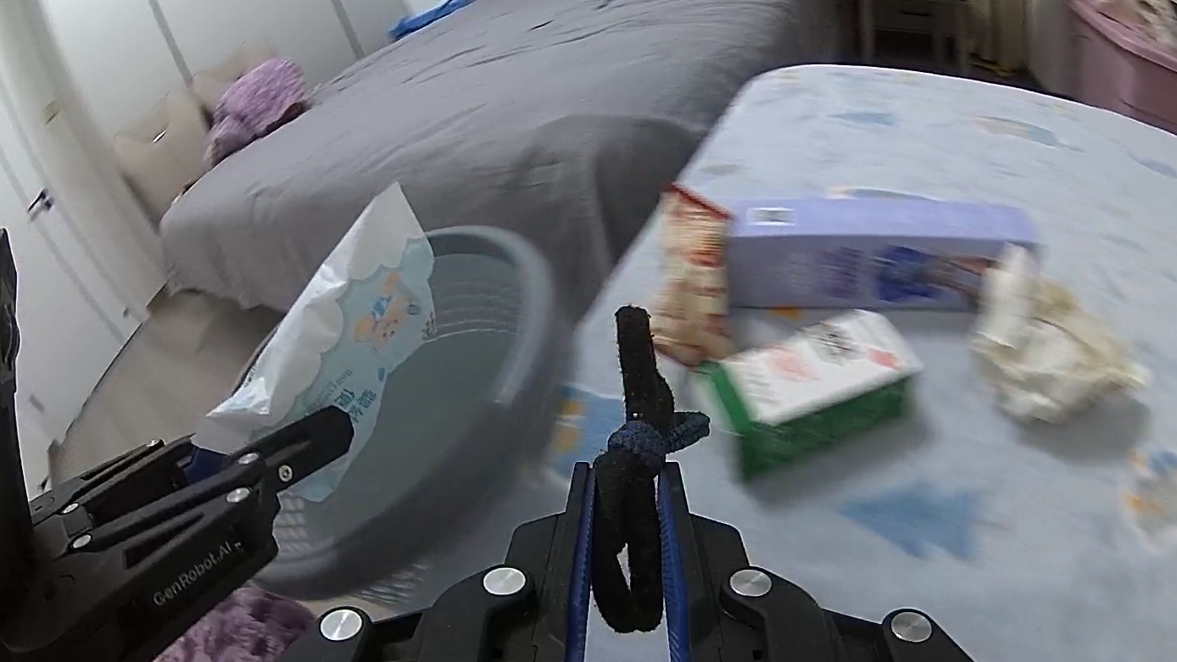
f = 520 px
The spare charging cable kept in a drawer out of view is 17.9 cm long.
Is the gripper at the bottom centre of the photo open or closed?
It is mostly closed, pinching a dark, knotted strap between its jaws.
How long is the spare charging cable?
The spare charging cable is 17.9 cm long.
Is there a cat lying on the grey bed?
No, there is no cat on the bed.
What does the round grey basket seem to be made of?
It seems to be made of plastic.
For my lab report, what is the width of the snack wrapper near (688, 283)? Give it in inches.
1.1
